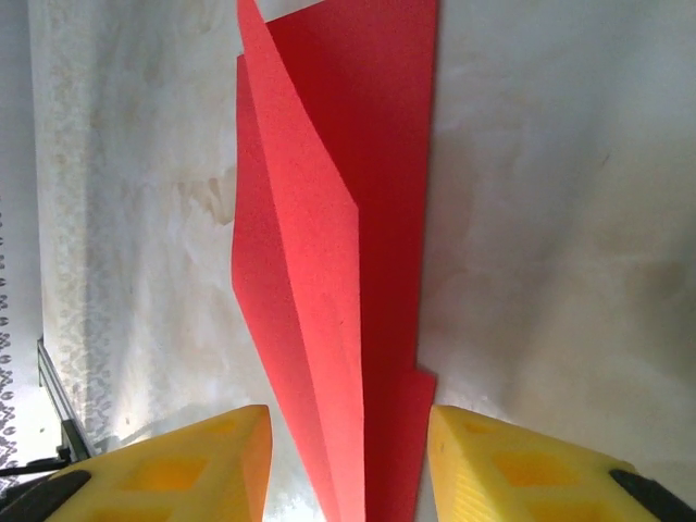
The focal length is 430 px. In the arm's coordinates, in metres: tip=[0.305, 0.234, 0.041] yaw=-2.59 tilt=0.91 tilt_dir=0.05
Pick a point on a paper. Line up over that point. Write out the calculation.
Paper: pixel (334, 76)
Spot straight below the gripper: (428, 396)
Offset right in the picture ~ -0.033 m
Offset up in the picture ~ 0.090 m
Picture right, in the arm's axes = (cos(yaw), sin(yaw)) = (cos(-2.59), sin(-2.59)) = (-0.852, -0.524)
Picture up, in the arm's axes = (-sin(yaw), cos(yaw)) = (0.524, -0.852)
Move = offset right * picture right + offset up * picture up = -0.033 * (-0.852, -0.524) + 0.090 * (0.524, -0.852) = (0.075, -0.059) m
New position = tip + move = (0.305, 0.234) + (0.075, -0.059) = (0.380, 0.175) m
Length of the move = sqrt(0.075**2 + (-0.059)**2) = 0.095 m
Lined up before the move (within 0.02 m)? 0.095 >= 0.02, so no
